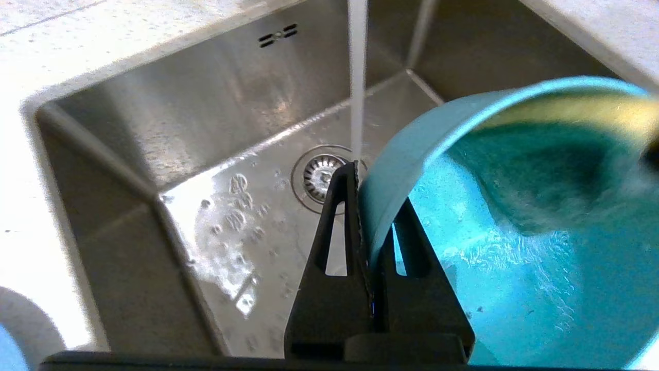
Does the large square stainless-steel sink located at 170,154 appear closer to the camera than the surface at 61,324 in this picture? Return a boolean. False
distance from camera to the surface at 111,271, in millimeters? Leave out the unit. 276
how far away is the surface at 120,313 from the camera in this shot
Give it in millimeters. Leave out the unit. 254
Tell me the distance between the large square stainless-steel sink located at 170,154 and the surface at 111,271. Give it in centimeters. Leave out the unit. 20.1
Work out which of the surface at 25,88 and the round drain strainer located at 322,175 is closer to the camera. surface at 25,88
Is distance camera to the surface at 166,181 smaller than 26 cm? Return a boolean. False
